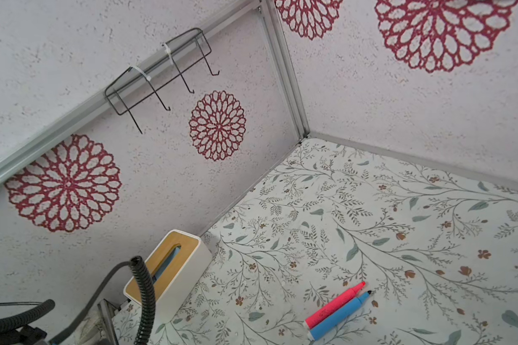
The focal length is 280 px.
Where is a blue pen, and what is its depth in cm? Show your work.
Position in the image: (357, 301)
Edge pixels: (309, 337), (371, 292)
Span in the image = √((371 - 309)² + (337 - 292)²) = 77 px
Real span ≈ 12.1 cm
Depth = focal length · real span / span in the image = 280 · 12.1 / 77 = 44.0 cm
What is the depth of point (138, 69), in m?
0.574
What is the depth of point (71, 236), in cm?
63.7
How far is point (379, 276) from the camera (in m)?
0.477
